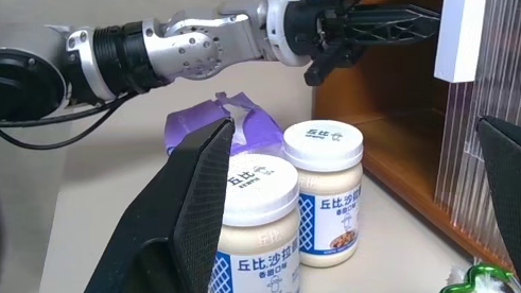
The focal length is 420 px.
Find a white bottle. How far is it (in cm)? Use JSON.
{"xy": [324, 149], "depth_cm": 26.4}
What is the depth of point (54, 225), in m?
0.312
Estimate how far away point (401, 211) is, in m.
0.343
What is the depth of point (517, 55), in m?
0.233
